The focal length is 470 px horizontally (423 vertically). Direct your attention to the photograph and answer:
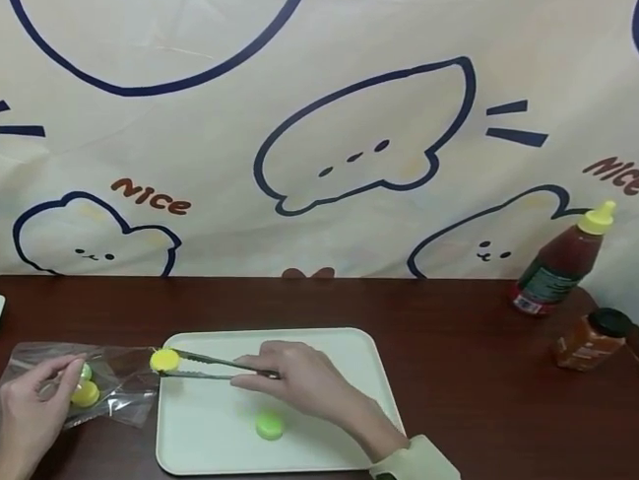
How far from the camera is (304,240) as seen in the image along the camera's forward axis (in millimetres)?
742

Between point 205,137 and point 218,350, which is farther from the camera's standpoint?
point 218,350

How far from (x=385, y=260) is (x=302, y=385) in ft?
1.120

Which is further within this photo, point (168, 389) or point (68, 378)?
point (168, 389)

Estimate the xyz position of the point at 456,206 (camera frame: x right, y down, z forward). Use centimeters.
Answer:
(18.3, -4.9, 71.4)

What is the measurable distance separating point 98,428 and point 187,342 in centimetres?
16.4

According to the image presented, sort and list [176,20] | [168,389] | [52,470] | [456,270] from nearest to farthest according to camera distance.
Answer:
[176,20], [52,470], [168,389], [456,270]

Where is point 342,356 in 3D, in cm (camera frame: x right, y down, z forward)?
(3.0, 17.7, 65.2)

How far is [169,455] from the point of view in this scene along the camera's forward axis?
1.690ft

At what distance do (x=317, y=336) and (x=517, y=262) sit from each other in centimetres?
36.3

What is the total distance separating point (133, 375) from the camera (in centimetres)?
58.7

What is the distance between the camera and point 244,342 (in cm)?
61.0

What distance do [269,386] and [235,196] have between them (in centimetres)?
26.4

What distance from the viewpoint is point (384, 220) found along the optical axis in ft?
2.414

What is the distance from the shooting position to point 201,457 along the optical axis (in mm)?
522

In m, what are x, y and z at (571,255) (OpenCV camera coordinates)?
(0.330, 0.026, 0.723)

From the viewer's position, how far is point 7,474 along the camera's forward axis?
40.4 cm

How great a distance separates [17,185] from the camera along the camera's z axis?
1.876 feet

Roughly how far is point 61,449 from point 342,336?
0.399 meters

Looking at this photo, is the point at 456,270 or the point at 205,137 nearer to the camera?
the point at 205,137

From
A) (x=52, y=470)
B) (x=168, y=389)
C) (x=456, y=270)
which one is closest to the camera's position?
(x=52, y=470)

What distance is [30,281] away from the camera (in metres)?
0.706

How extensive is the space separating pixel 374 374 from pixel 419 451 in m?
0.177
